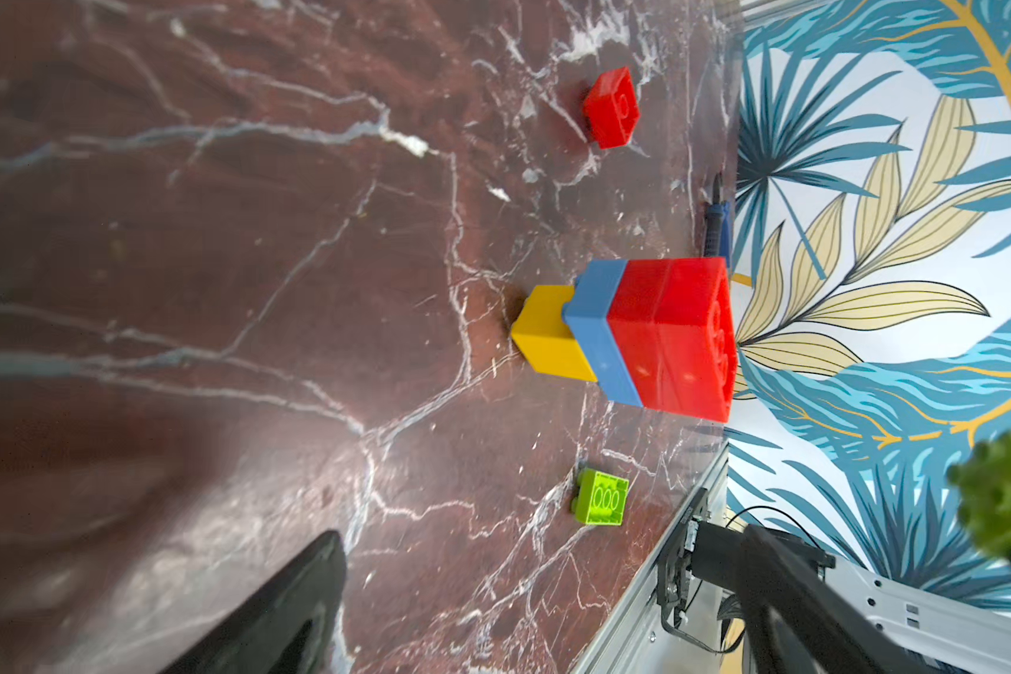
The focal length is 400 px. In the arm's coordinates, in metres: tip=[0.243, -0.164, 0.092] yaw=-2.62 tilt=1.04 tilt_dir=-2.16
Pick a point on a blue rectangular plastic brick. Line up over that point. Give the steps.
Blue rectangular plastic brick: pixel (586, 311)
Spot straight below the gripper: (353, 465)
Offset right in the image: about 0.070 m
Offset up in the image: about 0.047 m
Image right, in the arm's axes = (cos(yaw), sin(yaw)) = (cos(-2.62), sin(-2.62)) = (-0.867, -0.498)
Image up, in the arm's axes = (-sin(yaw), cos(yaw)) = (0.498, -0.867)
Move = offset right * image right + offset up * image up = 0.070 * (-0.867, -0.498) + 0.047 * (0.498, -0.867) = (-0.037, -0.076) m
Target = tip + move = (0.243, -0.164) + (-0.037, -0.076) = (0.206, -0.240) m
Distance to move = sqrt((-0.037)^2 + (-0.076)^2) = 0.085 m
Lined up before moving (within 0.02 m)? 0.085 >= 0.02, so no
